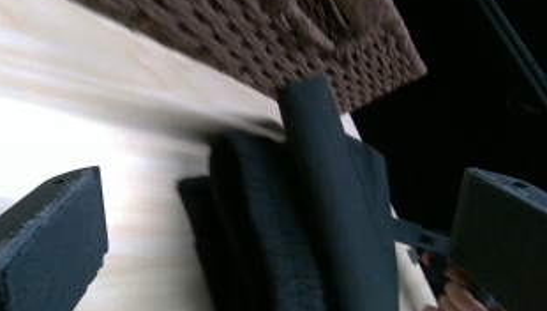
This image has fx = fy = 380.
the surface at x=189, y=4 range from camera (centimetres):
20.4
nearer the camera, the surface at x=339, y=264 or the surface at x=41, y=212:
surface at x=41, y=212
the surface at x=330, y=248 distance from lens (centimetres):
14.7
